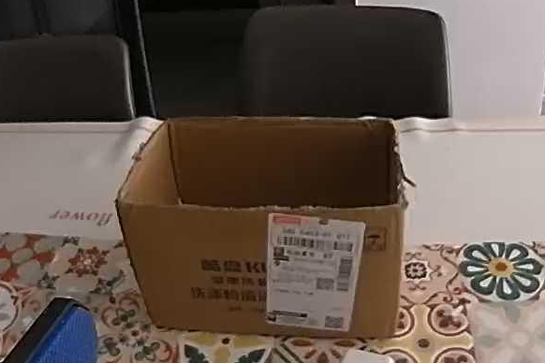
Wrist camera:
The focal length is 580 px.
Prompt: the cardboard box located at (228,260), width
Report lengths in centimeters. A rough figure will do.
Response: 23 centimeters

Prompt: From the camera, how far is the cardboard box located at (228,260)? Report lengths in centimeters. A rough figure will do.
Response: 47 centimeters

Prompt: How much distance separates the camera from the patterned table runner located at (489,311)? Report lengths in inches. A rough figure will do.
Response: 21 inches

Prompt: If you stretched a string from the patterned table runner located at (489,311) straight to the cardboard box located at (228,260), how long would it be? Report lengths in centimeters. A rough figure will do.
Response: 26 centimeters

